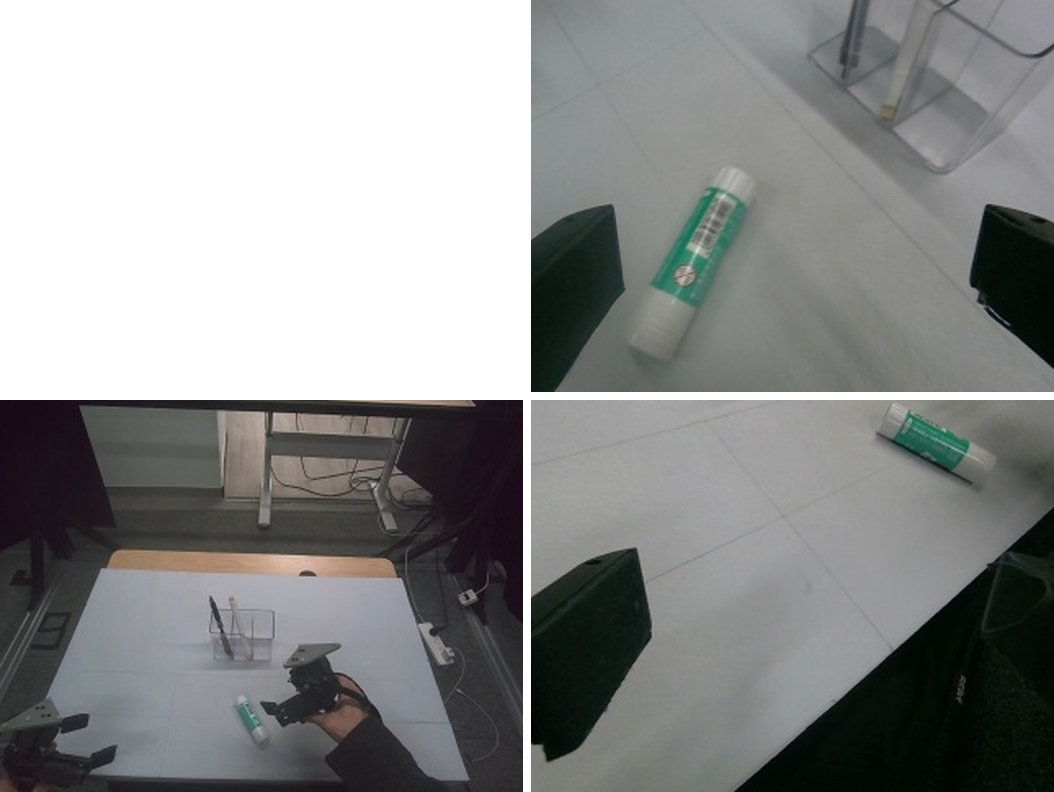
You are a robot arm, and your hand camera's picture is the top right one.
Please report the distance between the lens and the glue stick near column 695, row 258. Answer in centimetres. 16.6
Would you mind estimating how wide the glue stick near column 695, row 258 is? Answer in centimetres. 2.3
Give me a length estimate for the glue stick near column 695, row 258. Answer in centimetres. 9.7
